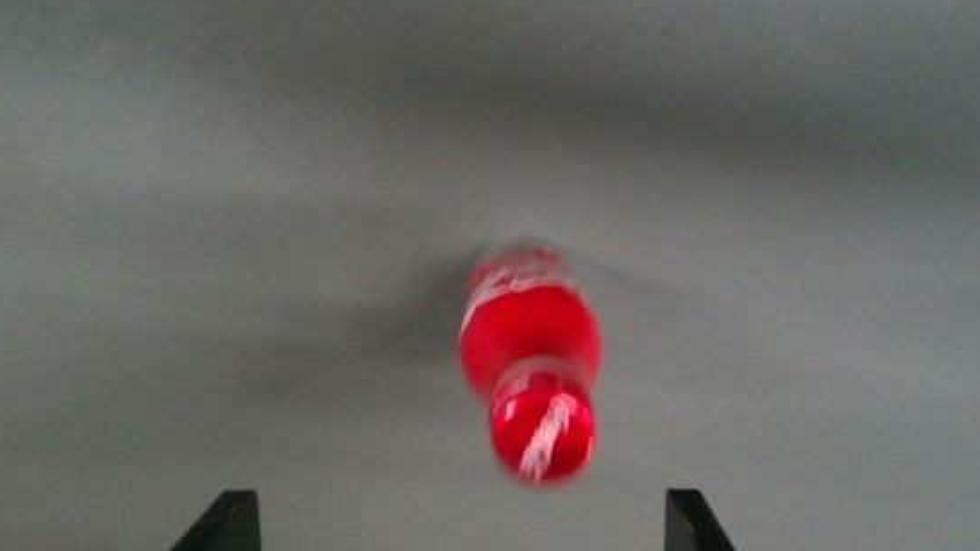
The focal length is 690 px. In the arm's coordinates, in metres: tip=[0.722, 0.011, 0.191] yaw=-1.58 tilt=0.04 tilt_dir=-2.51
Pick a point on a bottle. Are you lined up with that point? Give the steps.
Bottle: at (530, 355)
Where the gripper would land: (471, 313)
Offset right in the image ≈ 0.021 m
Offset up in the image ≈ 0.018 m, after correcting for the viewing angle (in raw pixels, the point is below the landing spot)
Image right, in the arm's axes = (cos(yaw), sin(yaw)) = (cos(-1.58), sin(-1.58)) = (-0.009, -1.000)
Image up, in the arm's axes = (-sin(yaw), cos(yaw)) = (1.000, -0.009)
Move = offset right · image right + offset up · image up = 0.021 · (-0.009, -1.000) + 0.018 · (1.000, -0.009) = (0.018, -0.021) m
New position = tip + move = (0.722, 0.011) + (0.018, -0.021) = (0.740, -0.010) m
Distance to move = √(0.018² + (-0.021)²) = 0.028 m
Lined up (within 0.02 m)? 0.028 ≥ 0.02, so no
